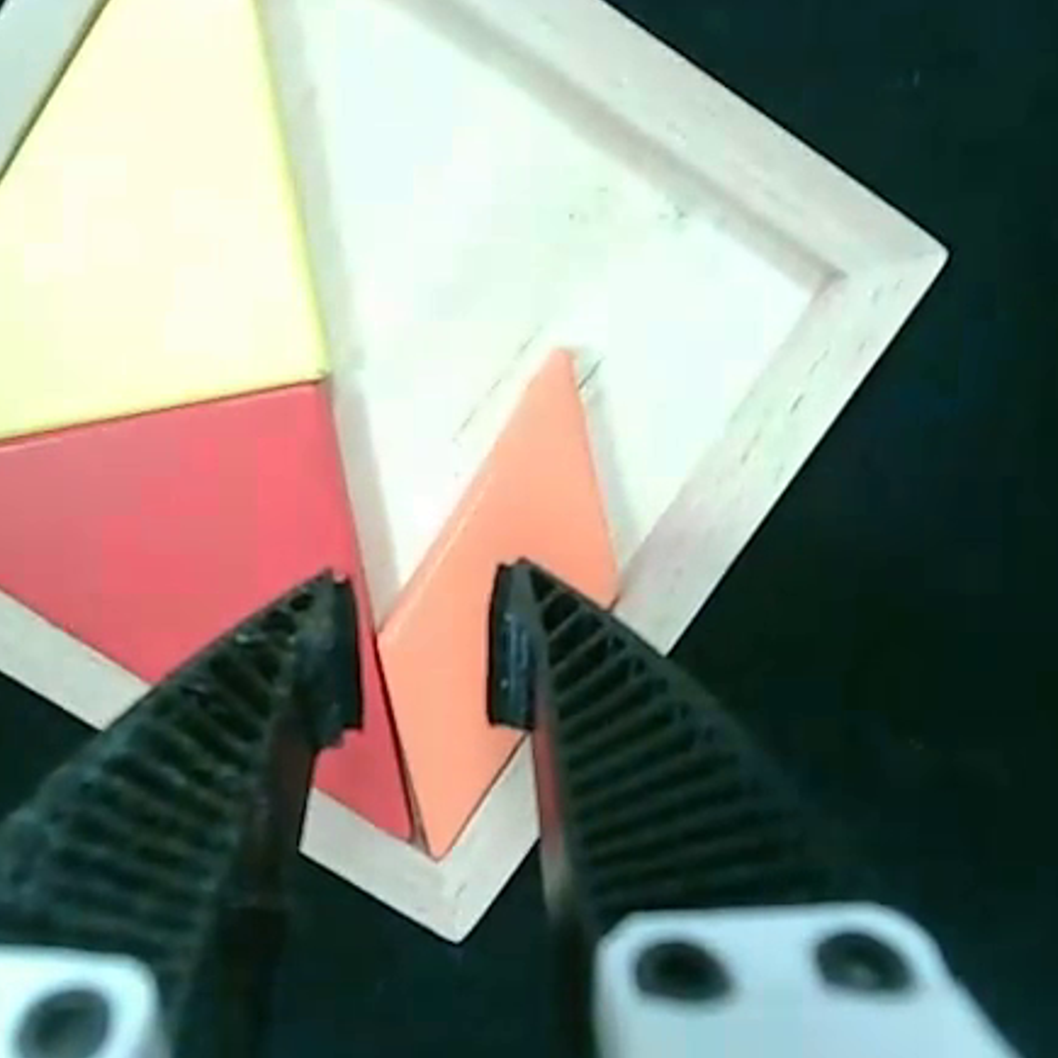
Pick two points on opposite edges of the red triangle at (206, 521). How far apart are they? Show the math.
Real size ≈ 4.8 cm
Endpoints: (119, 663), (289, 388)
Size in the image = √((289 − 119)² + (663 − 388)²) = 323 px
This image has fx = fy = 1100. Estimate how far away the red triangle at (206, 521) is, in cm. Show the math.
Depth = focal length × real size / size in the image = 1100 × 4.8 / 323 = 16.3 cm
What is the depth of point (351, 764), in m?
0.167
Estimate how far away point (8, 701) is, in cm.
16.9
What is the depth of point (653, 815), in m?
0.093
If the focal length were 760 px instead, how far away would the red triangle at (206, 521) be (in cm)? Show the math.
Depth = focal length × real size / size in the image = 760 × 4.8 / 323 = 11.3 cm
